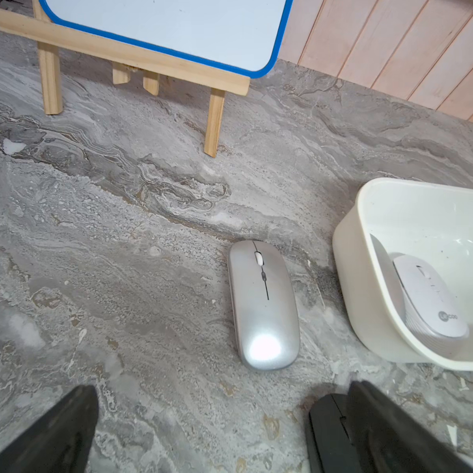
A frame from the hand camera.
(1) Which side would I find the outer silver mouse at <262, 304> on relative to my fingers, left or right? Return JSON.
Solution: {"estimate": "right"}
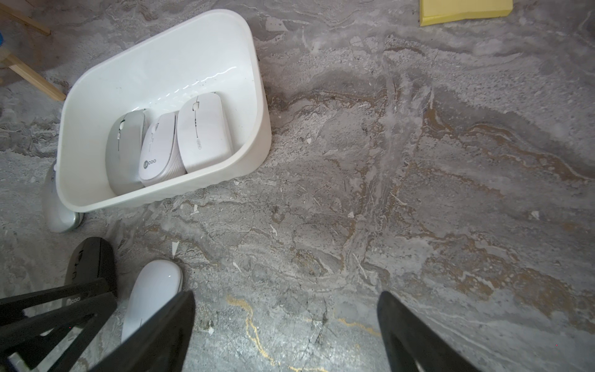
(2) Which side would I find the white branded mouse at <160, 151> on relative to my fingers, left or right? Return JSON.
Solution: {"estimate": "left"}
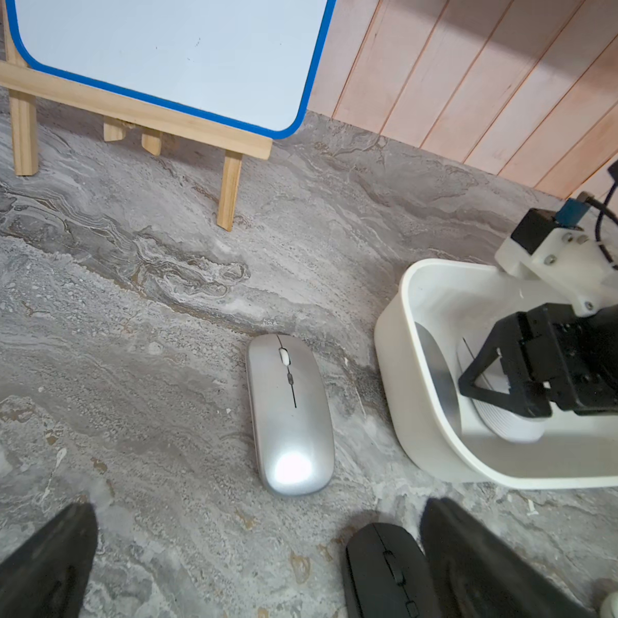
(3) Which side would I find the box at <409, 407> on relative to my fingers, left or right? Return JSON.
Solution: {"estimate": "right"}
